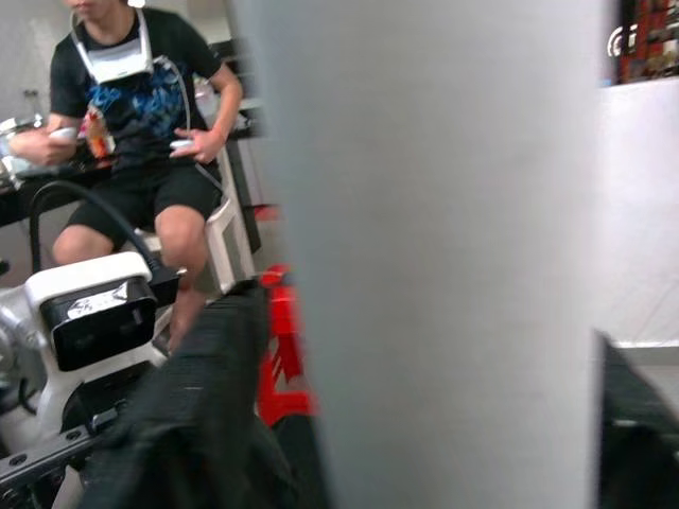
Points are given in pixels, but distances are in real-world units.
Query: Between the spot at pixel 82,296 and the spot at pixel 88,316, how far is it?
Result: 13 mm
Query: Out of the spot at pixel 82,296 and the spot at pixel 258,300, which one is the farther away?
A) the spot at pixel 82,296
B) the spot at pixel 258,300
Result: A
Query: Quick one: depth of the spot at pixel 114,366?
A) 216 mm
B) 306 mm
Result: A
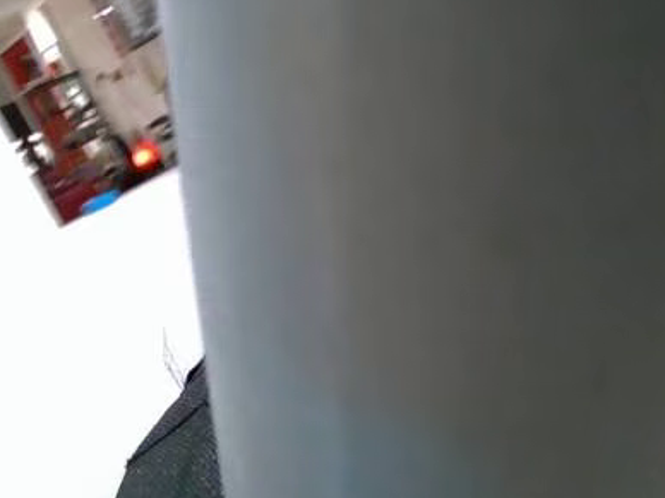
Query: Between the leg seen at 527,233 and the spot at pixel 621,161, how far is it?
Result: 7 mm
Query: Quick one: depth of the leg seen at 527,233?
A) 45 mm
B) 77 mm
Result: A
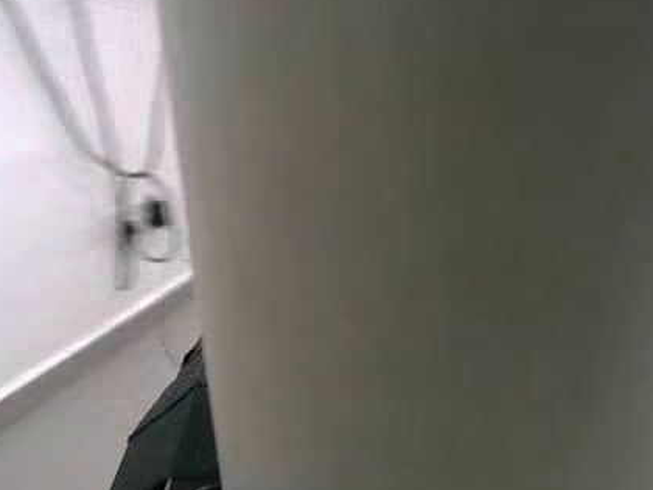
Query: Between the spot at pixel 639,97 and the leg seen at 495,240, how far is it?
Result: 14 mm
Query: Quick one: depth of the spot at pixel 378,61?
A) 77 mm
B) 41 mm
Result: B
